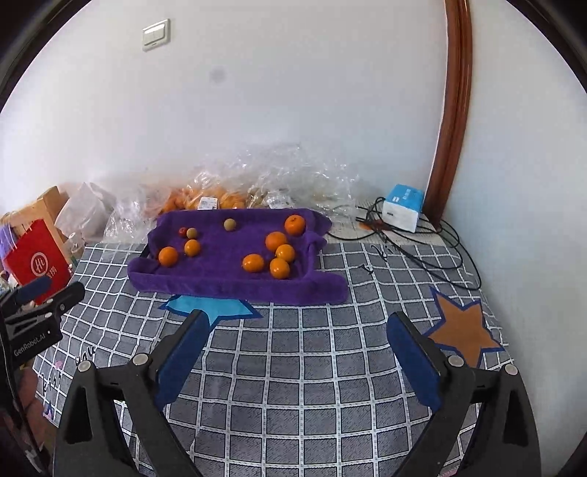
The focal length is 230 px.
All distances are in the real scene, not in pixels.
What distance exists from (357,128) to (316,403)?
0.58m

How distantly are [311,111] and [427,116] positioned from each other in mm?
324

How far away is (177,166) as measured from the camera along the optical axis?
560 mm

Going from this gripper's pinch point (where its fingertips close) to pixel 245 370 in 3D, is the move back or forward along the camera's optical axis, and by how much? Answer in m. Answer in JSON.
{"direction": "forward", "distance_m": 0.123}

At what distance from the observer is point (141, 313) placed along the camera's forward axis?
30.3 cm

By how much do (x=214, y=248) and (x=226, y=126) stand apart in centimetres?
32.7

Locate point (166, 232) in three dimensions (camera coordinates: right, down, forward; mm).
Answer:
(-291, -37, 438)

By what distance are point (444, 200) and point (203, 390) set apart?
725mm

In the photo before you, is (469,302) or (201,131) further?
(201,131)

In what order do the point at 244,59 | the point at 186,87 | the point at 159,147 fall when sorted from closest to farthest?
the point at 244,59 → the point at 186,87 → the point at 159,147

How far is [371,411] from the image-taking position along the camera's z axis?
207 millimetres

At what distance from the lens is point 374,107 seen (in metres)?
0.47

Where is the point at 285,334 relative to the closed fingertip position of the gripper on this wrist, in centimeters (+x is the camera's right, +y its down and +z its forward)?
(-1.8, 8.1, 16.8)

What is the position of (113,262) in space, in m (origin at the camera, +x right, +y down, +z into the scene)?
(-0.414, 0.031, 0.383)

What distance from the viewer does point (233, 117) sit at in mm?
490

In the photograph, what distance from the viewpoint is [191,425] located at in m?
0.18

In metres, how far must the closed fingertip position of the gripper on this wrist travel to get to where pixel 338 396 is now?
0.18

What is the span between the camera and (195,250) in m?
0.40

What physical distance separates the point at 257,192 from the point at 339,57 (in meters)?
0.40

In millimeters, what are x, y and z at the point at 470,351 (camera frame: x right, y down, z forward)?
(272, 160, 249)

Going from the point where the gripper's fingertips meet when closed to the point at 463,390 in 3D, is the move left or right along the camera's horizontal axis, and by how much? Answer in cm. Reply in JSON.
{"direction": "right", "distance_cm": 5.4}

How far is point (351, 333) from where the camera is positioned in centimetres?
29.6

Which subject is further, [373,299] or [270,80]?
[270,80]

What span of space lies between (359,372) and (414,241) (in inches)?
13.10

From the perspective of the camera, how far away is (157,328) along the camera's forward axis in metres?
0.28

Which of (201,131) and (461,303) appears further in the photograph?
(201,131)

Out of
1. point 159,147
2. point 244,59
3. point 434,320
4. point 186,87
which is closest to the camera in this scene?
point 434,320
